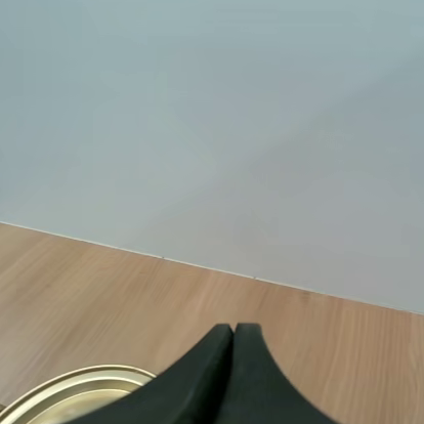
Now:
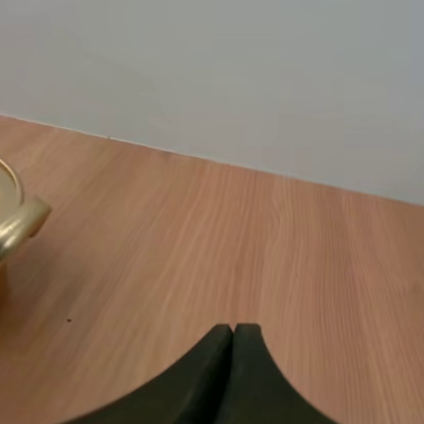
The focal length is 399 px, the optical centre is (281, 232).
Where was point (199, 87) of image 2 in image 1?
[333, 244]
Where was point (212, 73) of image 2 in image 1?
[345, 233]
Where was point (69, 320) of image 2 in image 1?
out of view
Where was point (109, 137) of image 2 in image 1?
[255, 277]
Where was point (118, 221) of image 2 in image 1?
hidden
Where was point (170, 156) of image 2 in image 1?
[309, 296]
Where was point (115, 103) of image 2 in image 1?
[259, 254]
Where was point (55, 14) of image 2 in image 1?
[210, 196]
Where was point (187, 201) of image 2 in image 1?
[326, 362]
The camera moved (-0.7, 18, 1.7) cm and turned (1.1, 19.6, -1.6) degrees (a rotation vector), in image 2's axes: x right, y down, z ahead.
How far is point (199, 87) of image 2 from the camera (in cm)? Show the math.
In image 1: (333, 244)
Lens distortion: small
With the camera's turn undone = (333, 244) rotated by (-1.1, -19.6, 1.6) degrees = (194, 252)
Shift in y = 252 - 87 = 165 px
Pixels from centre = 252 - 232 = 20 px
Depth = (focal length * move down - pixels from centre * move ahead) / shift = (399 * 18 - 20 * 1.7) / 165 = (7182 - 34) / 165 = 7148 / 165 = 43.3 cm
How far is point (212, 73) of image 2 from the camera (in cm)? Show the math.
In image 1: (345, 233)
Lens distortion: small
With the camera's turn undone = (345, 233) rotated by (-1.1, -19.6, 1.6) degrees = (207, 241)
Shift in y = 241 - 73 = 168 px
Pixels from centre = 241 - 232 = 9 px
Depth = (focal length * move down - pixels from centre * move ahead) / shift = (399 * 18 - 9 * 1.7) / 168 = (7182 - 15.3) / 168 = 7166.7 / 168 = 42.7 cm
